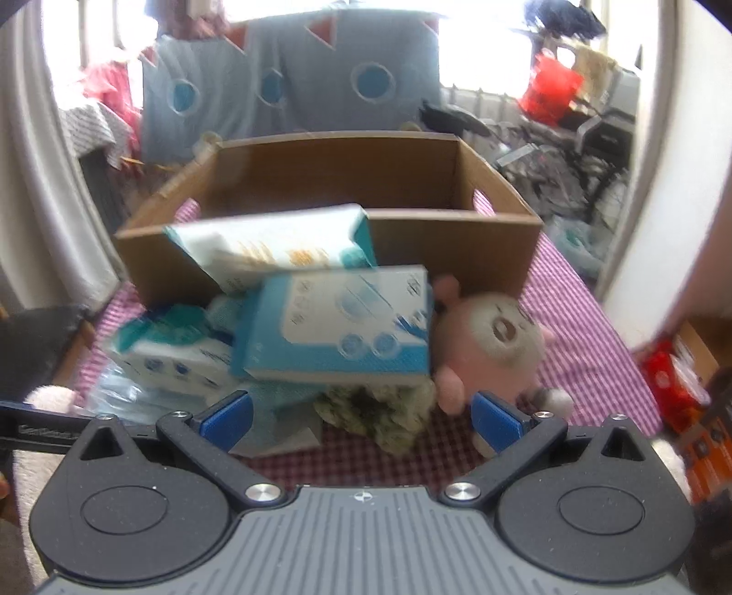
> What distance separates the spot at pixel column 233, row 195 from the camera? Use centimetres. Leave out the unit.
48.9
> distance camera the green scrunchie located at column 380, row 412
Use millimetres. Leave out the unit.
224
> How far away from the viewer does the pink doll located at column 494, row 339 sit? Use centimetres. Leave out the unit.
21.7
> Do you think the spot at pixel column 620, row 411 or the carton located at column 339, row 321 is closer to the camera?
carton located at column 339, row 321
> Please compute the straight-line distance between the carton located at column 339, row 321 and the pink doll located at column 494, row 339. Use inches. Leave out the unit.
4.1
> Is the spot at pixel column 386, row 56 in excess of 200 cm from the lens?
No.
